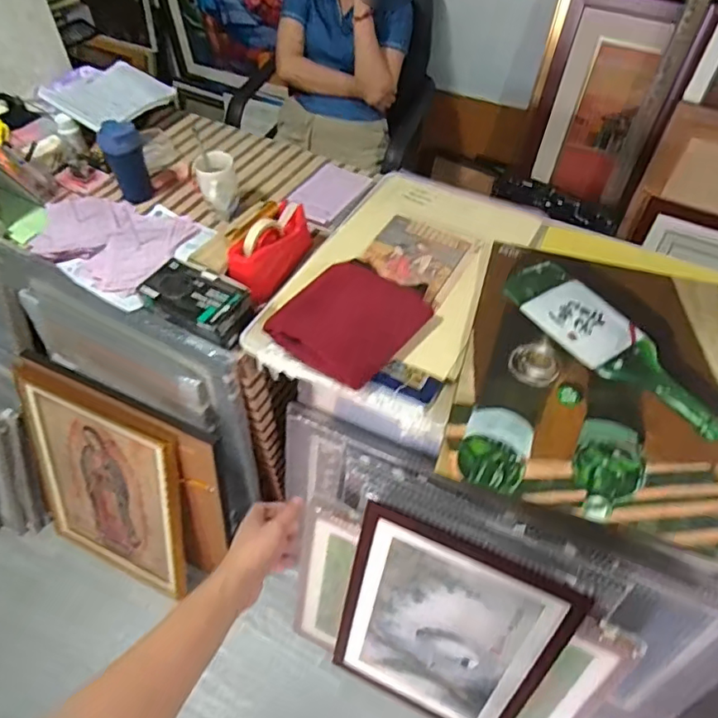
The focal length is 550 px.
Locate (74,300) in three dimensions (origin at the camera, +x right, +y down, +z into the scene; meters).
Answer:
(-0.615, -0.126, 1.182)

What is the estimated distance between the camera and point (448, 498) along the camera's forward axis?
102.0 centimetres

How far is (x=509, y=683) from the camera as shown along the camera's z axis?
3.482 feet

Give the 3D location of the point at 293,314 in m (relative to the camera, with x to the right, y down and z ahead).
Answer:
(-0.106, -0.071, 0.881)

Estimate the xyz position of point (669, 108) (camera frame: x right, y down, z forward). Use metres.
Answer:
(0.815, -0.657, 1.432)

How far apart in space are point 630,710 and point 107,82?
1.951 metres

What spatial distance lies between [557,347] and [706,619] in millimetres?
549

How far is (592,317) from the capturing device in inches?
36.53

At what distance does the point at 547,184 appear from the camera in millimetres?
1708

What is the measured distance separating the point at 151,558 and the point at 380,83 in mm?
1378

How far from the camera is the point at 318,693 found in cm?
127.3

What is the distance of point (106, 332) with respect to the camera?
1.202 m

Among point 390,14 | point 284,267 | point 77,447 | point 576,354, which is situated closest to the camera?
point 576,354

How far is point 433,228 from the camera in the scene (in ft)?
3.600

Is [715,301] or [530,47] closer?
[715,301]

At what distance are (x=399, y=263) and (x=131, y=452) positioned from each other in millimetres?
687

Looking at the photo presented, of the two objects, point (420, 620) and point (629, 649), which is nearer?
point (629, 649)

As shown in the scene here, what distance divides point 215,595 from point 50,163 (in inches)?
46.71

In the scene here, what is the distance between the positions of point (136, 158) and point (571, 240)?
946mm

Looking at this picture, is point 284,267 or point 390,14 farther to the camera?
point 390,14

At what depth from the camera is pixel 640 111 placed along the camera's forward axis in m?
1.484

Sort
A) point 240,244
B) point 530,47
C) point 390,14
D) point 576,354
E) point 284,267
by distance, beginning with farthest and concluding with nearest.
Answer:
point 530,47 > point 390,14 > point 284,267 > point 240,244 > point 576,354

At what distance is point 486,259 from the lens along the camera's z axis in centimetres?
102.7
